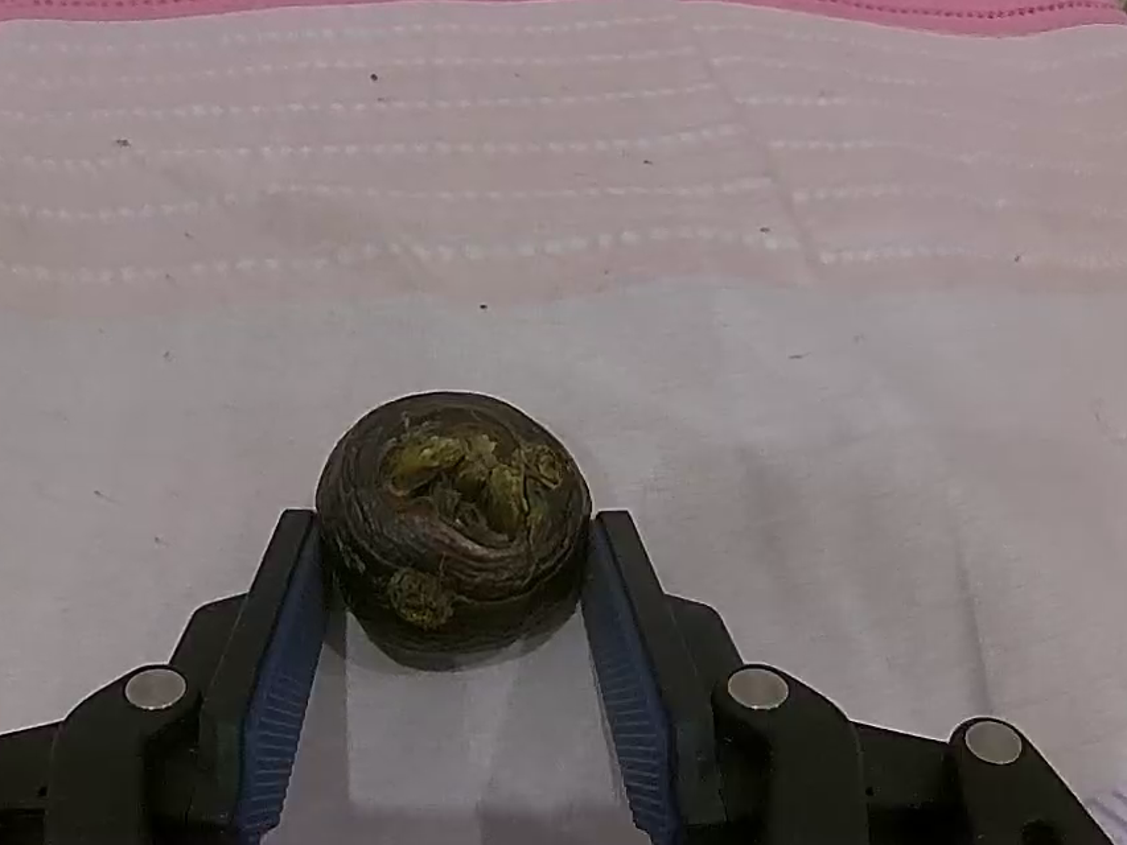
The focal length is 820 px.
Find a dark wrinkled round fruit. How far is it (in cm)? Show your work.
Position in the image: (456, 527)
Endpoints: (330, 563), (585, 478)
Size in the image = √((585 − 330)² + (563 − 478)²) = 269 px
Physical size ≈ 3.7 cm
Distance = focal length × physical size ÷ size in the image = 820 × 3.7 ÷ 269 = 11.3 cm
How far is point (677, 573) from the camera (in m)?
0.124
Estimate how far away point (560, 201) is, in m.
0.181
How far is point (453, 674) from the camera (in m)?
0.114
